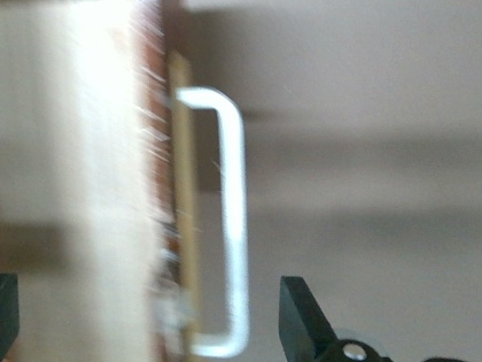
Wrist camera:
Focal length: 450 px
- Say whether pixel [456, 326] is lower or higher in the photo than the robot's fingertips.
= lower
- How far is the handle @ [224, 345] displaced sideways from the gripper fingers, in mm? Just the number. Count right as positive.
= +39
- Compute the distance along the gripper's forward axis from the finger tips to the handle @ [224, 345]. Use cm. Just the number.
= 10.0
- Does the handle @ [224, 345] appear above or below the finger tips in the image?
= below
